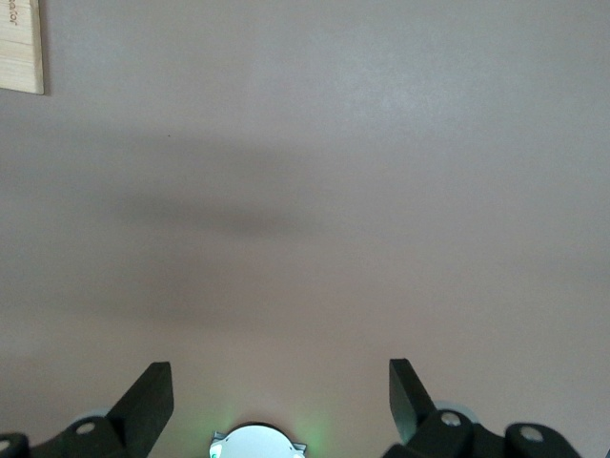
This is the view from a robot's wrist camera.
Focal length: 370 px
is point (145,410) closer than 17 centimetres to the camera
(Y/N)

Y

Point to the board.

(21,47)

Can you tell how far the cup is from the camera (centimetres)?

No cup in view, so I can't say.

